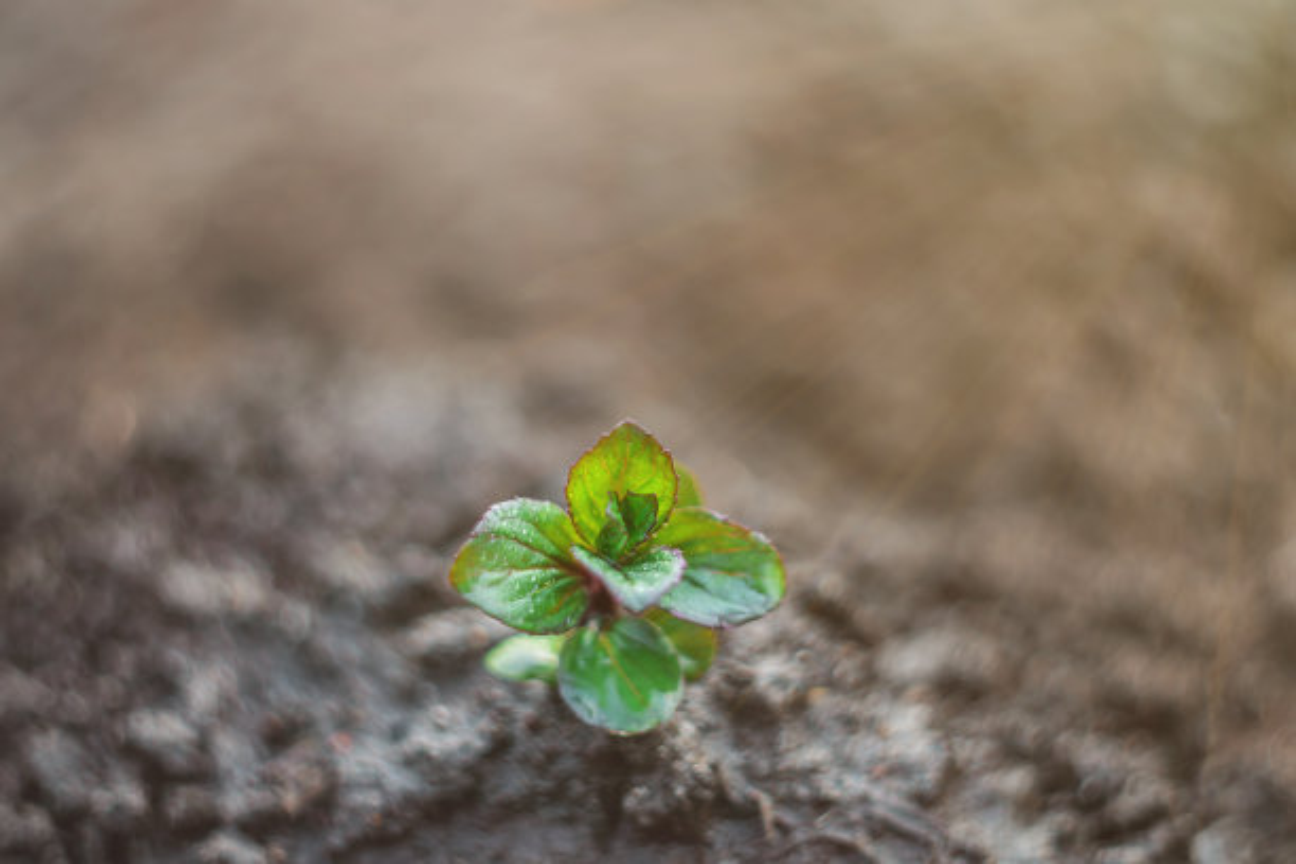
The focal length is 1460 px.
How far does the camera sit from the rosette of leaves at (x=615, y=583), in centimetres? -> around 17.7 centimetres
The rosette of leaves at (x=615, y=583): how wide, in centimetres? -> around 3.9 centimetres
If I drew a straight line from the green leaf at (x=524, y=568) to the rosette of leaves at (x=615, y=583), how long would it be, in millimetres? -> around 15 millimetres
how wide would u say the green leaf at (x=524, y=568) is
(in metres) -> around 0.016 metres
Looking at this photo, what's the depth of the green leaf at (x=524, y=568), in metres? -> around 0.186 metres
